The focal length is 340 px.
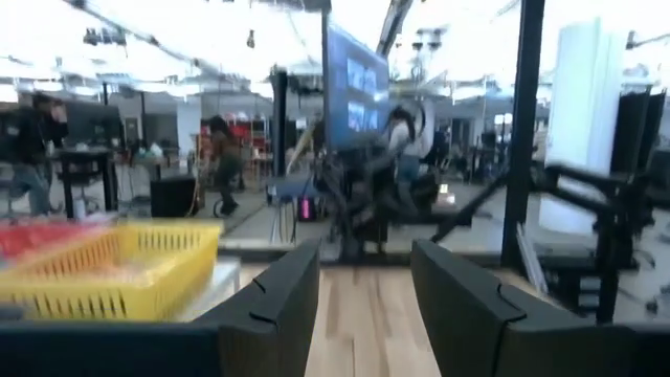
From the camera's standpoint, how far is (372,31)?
398.2 cm

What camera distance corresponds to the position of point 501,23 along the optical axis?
4238 millimetres

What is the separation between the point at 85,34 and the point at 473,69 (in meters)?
4.862

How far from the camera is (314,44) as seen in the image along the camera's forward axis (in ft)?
14.313

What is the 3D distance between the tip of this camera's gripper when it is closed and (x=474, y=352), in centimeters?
4.6

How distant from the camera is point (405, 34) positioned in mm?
4393

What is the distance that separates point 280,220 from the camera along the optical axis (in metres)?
1.382

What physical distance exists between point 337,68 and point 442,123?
12.807 feet

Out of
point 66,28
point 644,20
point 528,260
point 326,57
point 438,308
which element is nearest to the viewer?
point 438,308

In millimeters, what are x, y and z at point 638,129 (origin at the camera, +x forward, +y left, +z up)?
(3469, -3107, 646)

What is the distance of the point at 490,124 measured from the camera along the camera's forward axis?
14.682ft

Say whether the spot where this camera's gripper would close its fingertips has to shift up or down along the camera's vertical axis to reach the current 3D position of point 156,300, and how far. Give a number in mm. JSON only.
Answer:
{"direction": "down", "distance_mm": 56}

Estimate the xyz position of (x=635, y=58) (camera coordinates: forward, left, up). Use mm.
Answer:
(3776, -3354, 1504)

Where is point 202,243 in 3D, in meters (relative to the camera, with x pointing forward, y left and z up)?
(0.310, 0.124, -0.047)

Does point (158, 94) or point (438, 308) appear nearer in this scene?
point (438, 308)

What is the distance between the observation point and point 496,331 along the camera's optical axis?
61mm

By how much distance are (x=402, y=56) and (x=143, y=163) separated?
12.401 feet

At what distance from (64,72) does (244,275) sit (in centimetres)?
501.1

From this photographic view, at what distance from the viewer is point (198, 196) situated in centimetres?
474.8

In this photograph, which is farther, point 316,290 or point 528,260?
point 528,260

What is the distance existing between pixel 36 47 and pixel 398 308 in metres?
5.319

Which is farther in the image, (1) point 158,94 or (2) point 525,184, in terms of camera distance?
(1) point 158,94

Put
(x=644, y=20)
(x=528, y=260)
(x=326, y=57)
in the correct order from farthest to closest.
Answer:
(x=644, y=20)
(x=326, y=57)
(x=528, y=260)

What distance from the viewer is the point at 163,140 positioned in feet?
15.089

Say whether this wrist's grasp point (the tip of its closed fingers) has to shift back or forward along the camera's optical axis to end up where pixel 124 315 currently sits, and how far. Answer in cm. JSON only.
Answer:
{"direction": "forward", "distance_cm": 11.1}

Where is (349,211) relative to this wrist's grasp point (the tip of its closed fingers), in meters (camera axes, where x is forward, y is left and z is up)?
(0.612, -0.014, -0.022)

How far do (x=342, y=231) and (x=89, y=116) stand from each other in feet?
14.992
